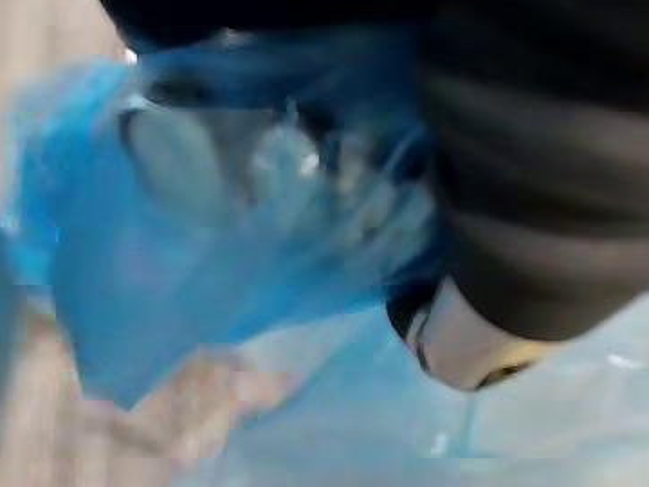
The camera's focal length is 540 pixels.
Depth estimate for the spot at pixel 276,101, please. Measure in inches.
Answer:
3.6
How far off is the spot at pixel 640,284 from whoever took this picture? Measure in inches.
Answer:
2.7
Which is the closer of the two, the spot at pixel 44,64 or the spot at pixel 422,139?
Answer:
spot at pixel 422,139
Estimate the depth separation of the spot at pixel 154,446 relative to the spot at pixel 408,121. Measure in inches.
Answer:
16.6
